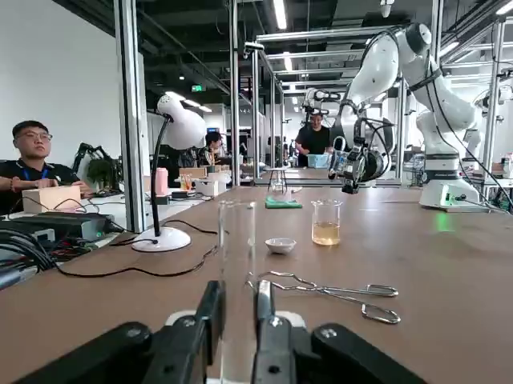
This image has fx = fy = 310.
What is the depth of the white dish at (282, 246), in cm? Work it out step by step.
True size ≈ 5.5 cm
Edges: (268, 246), (293, 246)
Size in the image = 293 - 268 = 25 px
Distance from the camera = focal length · true size / size in the image = 310 · 5.5 / 25 = 68.2 cm
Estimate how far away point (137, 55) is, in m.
0.829
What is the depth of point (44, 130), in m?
1.911
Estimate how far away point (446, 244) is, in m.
0.728
